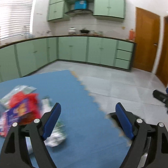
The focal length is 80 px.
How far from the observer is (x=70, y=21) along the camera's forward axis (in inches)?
89.30

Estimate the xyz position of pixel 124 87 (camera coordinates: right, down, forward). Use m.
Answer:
(0.684, 0.064, 1.326)

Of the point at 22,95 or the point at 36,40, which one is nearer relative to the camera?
the point at 22,95

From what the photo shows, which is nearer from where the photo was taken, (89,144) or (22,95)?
(89,144)

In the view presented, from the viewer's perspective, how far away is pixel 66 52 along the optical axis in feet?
7.574

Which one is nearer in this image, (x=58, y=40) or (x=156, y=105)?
(x=156, y=105)

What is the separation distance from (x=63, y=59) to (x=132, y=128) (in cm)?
260.6

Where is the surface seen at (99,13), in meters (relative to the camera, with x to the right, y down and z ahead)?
(0.368, -1.807, 1.567)

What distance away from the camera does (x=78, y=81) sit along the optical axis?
1.251 ft

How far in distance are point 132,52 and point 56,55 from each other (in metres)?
2.134

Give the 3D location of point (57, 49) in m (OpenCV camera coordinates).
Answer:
(-0.813, -1.029, 2.330)

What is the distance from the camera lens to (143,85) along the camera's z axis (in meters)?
1.408

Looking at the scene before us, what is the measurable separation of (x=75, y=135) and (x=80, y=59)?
7.368ft

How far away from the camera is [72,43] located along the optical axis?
2122 mm

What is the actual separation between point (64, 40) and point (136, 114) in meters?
2.395

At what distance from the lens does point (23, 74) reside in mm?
1401

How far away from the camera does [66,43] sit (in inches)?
85.23

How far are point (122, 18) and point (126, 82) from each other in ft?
5.307

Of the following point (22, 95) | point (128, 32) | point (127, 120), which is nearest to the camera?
point (127, 120)

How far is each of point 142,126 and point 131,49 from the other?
213.8cm

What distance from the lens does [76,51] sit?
220.4 cm

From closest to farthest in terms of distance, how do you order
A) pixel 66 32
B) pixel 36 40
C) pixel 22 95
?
pixel 22 95
pixel 36 40
pixel 66 32

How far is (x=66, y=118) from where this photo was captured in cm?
22.1
